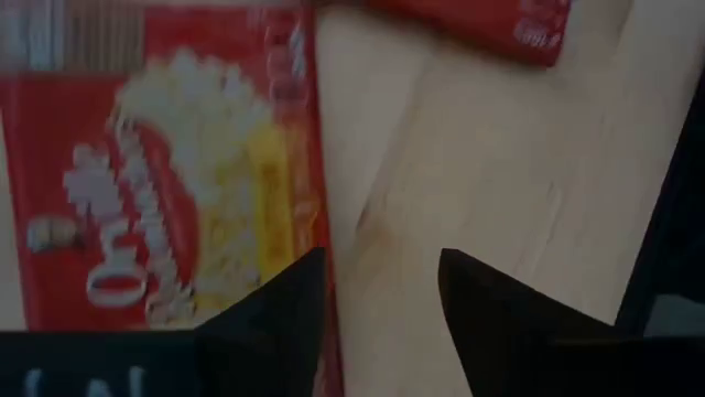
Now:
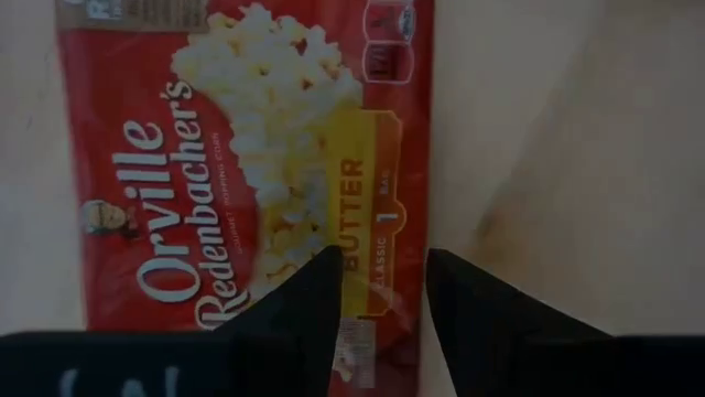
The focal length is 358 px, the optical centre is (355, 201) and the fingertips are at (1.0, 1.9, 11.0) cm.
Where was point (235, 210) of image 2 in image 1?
[177, 214]
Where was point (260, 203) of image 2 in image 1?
[199, 207]
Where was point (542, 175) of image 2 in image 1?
[398, 180]
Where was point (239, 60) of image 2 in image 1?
[174, 92]
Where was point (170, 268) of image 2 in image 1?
[118, 272]
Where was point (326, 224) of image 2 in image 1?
[254, 222]
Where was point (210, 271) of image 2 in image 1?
[157, 272]
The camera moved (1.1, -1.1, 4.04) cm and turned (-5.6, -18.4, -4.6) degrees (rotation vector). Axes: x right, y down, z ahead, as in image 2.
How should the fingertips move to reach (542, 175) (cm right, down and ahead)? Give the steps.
Match in image 1: (398, 180)
Lens distortion: small, but the shift is too small to rely on once the turn is undone
Estimated depth ≈ 10.6 cm
Right of the camera = (x − centre x) × depth ÷ focal length = (542 − 355) × 10.6 ÷ 358 = 5.5 cm
Down from the camera = (y − centre y) × depth ÷ focal length = (175 − 201) × 10.6 ÷ 358 = -0.8 cm
From the fingertips = (right, down, depth) − fingertips = (5.5, -0.8, 10.6) − (1.0, 1.9, 11.0) = (4.5, -2.7, -0.4) cm
Between the fingers? no
